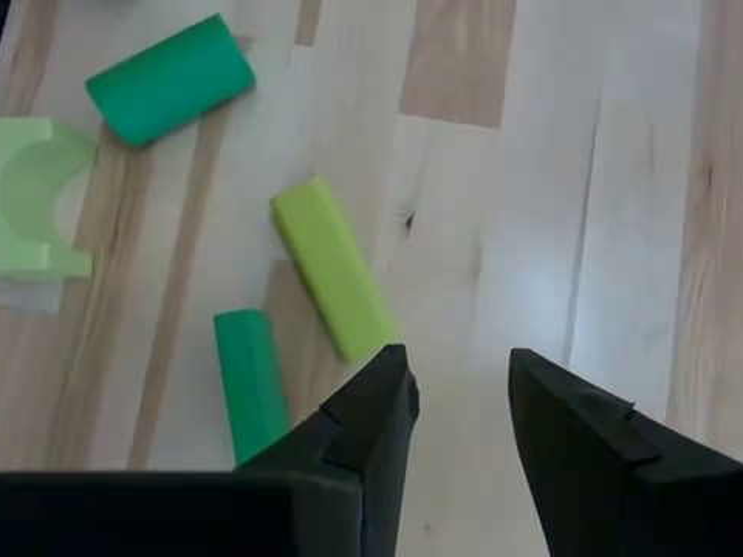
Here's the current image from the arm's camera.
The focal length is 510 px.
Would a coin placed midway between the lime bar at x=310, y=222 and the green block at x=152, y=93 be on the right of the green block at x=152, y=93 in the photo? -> Yes.
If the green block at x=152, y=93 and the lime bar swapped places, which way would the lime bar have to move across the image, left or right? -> Left.
